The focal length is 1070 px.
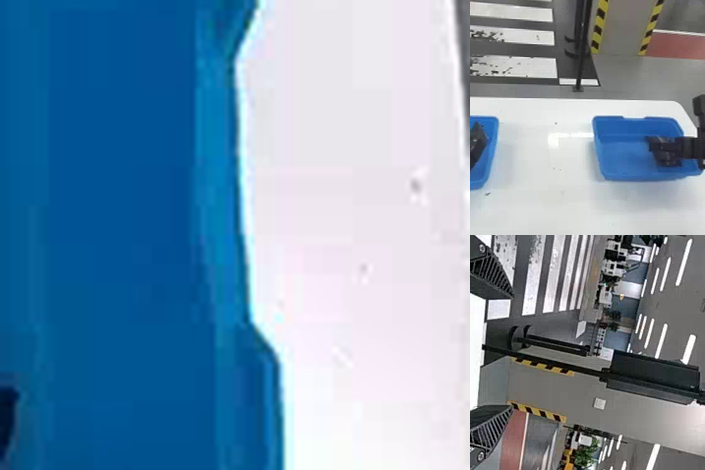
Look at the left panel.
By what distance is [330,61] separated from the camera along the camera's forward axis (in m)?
0.41

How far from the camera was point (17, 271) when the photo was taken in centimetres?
30.5

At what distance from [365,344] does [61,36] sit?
16.2cm

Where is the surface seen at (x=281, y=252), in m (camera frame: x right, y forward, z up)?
(0.015, 0.381, -0.007)

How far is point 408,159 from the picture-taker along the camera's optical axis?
0.43 meters

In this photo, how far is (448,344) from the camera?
42.6 cm

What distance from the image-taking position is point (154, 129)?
0.29 metres

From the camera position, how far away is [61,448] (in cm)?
29.6

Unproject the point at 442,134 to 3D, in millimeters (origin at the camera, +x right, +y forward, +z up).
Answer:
(80, 448, 39)

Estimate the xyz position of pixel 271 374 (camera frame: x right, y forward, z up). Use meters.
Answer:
(0.008, 0.267, -0.035)

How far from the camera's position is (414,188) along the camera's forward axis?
43.0cm

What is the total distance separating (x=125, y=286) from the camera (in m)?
0.29

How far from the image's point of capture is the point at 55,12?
0.32 m
